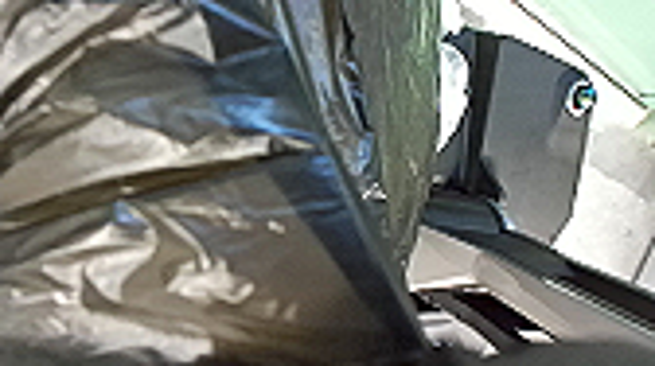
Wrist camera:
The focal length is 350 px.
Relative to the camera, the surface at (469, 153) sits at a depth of 0.531 metres.
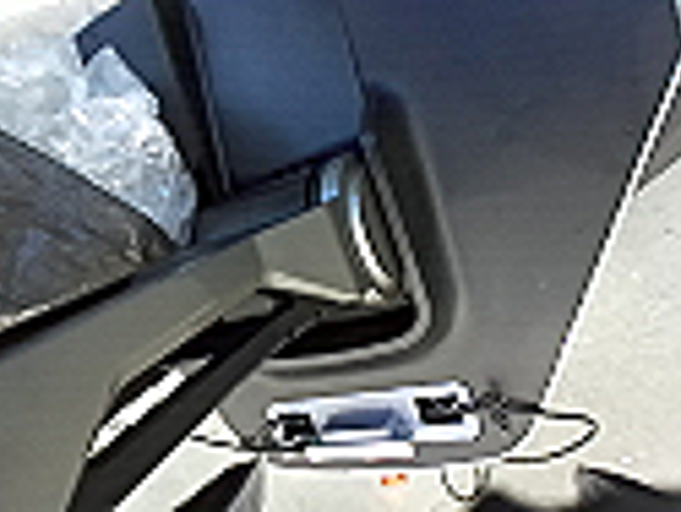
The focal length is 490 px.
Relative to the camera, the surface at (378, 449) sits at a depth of 0.451 metres.
